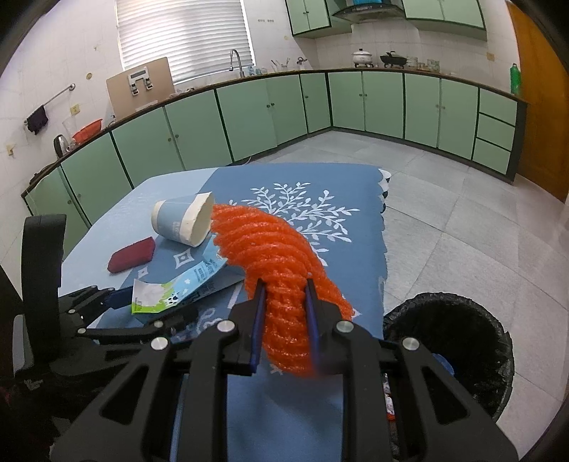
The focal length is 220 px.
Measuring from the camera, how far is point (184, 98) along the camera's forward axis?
4.183ft

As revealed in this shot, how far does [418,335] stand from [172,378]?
20.13 inches

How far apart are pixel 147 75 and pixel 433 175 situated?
234.0 centimetres

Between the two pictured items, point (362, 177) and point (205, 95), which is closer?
point (362, 177)

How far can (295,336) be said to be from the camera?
0.094 m

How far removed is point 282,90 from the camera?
175.3 cm

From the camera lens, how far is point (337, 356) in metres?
0.066

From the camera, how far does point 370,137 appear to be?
6.676 feet

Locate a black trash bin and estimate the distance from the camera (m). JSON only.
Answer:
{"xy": [452, 341], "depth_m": 0.345}

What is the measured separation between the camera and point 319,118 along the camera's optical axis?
220.9 centimetres

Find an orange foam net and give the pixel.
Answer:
[270, 248]

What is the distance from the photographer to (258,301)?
0.095 metres

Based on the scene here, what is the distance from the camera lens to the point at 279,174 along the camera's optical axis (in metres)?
0.373

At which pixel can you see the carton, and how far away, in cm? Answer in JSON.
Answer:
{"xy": [185, 288], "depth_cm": 18.2}

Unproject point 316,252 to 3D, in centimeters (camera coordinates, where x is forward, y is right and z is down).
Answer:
(21.9, 3.1, 2.0)

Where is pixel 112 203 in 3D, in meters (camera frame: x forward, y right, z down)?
(1.216, -1.266, -0.219)

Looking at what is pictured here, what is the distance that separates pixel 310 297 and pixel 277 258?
25 millimetres

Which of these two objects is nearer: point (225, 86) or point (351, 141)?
point (225, 86)

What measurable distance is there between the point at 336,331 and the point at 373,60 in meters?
2.792
